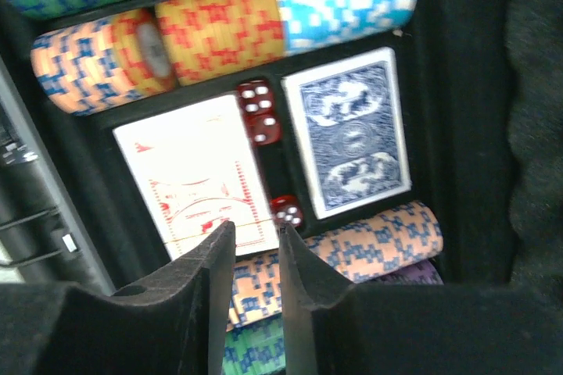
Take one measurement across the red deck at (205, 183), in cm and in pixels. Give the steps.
Physical size ≈ 6.6 cm
Edge pixels: (145, 203), (257, 168)
Apparent size = √((257 − 145)² + (203 − 168)²) = 117 px
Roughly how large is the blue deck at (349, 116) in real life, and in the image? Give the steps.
Physical size ≈ 9.1 cm
Edge pixels: (336, 61), (370, 203)
Apparent size = √((370 − 336)² + (203 − 61)²) = 146 px
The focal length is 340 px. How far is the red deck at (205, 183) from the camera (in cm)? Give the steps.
Depth = focal length × physical size / apparent size = 340 × 6.6 / 117 = 19.2 cm
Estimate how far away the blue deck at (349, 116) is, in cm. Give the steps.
Depth = focal length × physical size / apparent size = 340 × 9.1 / 146 = 21.2 cm
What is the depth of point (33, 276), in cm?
19.7
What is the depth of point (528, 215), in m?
0.195
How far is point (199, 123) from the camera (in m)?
0.182
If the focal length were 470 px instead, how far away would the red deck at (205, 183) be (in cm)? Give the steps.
Depth = focal length × physical size / apparent size = 470 × 6.6 / 117 = 26.5 cm
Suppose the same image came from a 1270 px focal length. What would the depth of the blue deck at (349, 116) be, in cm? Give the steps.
Depth = focal length × physical size / apparent size = 1270 × 9.1 / 146 = 79.2 cm
